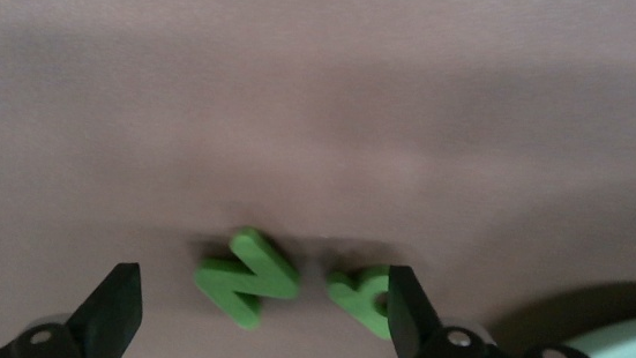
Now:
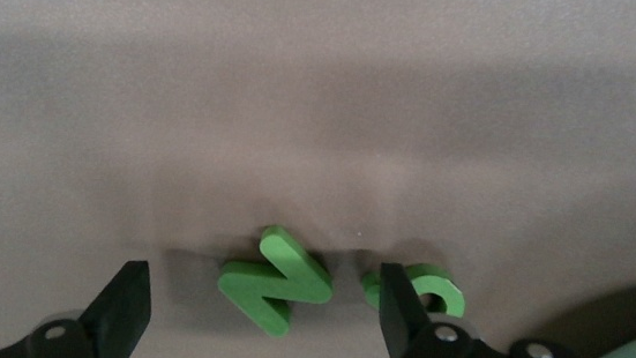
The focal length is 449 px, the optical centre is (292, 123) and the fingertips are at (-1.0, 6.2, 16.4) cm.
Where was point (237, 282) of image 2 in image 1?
[211, 277]
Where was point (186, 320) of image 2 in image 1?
[164, 310]
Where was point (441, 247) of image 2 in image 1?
[402, 247]
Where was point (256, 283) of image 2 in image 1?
[228, 279]
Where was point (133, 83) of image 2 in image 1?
[130, 77]
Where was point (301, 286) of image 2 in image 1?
[270, 283]
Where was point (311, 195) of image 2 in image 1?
[287, 195]
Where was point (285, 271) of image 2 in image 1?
[255, 269]
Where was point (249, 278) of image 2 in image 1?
[222, 274]
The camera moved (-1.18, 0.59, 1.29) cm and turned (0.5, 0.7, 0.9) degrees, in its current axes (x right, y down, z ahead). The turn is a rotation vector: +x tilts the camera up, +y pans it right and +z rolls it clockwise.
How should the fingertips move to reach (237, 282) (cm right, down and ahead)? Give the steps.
Same point in image 1: (211, 277)
Lens distortion: small
Without the rotation = (211, 277) rotated by (-0.5, -0.7, -0.9) degrees = (208, 283)
Shift in x = 208 - 237 = -29 px
Pixels from centre = 208 - 292 = -84 px
Depth = (focal length * move right - pixels from centre * move ahead) / shift = (449 * (-1.18) - (-84) * 1.29) / (-29) = (-529.82 - (-108.36)) / (-29) = -421.46 / (-29) = 14.5 cm
Right of the camera = (x - centre x) * depth / focal length = (237 - 292) * 14.5 / 449 = -1.8 cm
Down from the camera = (y - centre y) * depth / focal length = (282 - 123) * 14.5 / 449 = 5.1 cm
Offset = (right, down, depth) - fingertips = (-1.8, 5.1, 14.5) - (-1.0, 6.2, 16.4) = (-0.8, -1.1, -1.9) cm
Would the fingertips close on that exact spot? maybe
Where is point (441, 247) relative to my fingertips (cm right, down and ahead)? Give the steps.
Same point in image 1: (402, 247)
Lens distortion: small
Without the rotation = (402, 247) rotated by (-0.5, -0.7, -0.9) degrees = (398, 249)
Shift in x = 398 - 441 = -43 px
Pixels from centre = 398 - 292 = 106 px
Depth = (focal length * move right - pixels from centre * move ahead) / shift = (449 * (-1.18) - 106 * 1.29) / (-43) = (-529.82 - 136.74) / (-43) = -666.56 / (-43) = 15.5 cm
Right of the camera = (x - centre x) * depth / focal length = (441 - 292) * 15.5 / 449 = 5.1 cm
Down from the camera = (y - centre y) * depth / focal length = (247 - 123) * 15.5 / 449 = 4.3 cm
Offset = (right, down, depth) - fingertips = (5.1, 4.3, 15.5) - (-1.0, 6.2, 16.4) = (6.1, -1.9, -0.9) cm
Would the fingertips close on that exact spot? no
